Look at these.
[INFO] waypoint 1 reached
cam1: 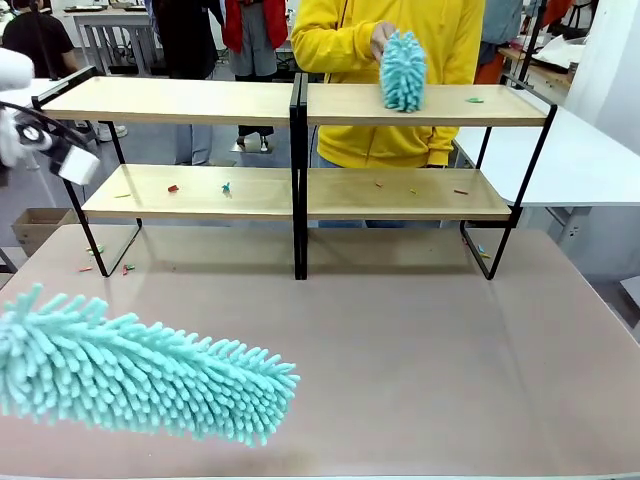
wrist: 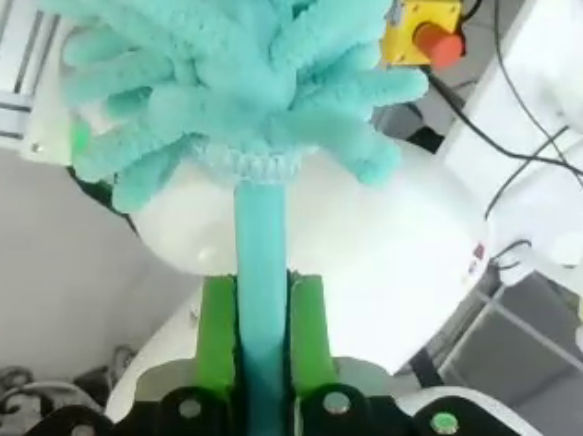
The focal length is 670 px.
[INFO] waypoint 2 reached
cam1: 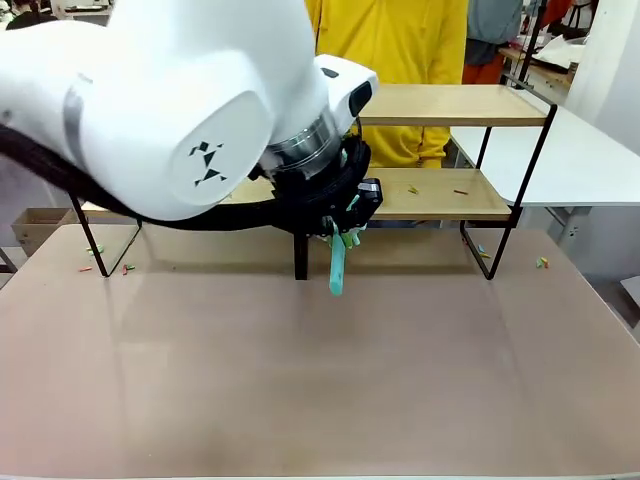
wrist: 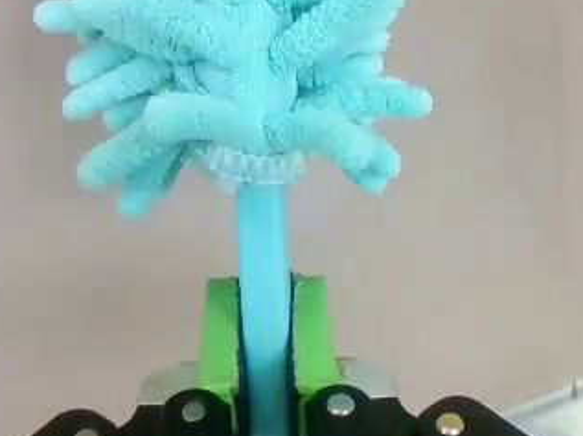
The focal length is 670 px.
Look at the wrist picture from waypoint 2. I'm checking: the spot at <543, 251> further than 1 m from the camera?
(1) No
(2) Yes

(1)

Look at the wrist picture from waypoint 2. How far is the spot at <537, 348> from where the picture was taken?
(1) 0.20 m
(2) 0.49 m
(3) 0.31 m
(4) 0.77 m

(2)

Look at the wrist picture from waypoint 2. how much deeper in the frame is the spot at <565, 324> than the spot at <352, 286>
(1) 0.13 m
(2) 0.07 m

(2)

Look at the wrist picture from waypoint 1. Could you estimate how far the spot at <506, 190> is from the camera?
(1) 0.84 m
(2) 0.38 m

(1)

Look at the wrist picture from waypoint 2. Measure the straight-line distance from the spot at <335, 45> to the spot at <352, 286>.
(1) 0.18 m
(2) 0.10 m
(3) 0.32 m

(3)

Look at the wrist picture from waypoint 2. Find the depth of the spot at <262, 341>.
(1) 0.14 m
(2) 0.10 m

(1)

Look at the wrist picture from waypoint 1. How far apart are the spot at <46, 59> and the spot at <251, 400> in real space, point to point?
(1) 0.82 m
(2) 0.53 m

(2)

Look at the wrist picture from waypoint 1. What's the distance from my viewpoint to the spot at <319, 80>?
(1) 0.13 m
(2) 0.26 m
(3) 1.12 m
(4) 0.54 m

(1)

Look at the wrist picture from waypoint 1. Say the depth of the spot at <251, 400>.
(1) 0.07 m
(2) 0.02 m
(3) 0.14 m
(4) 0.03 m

(3)

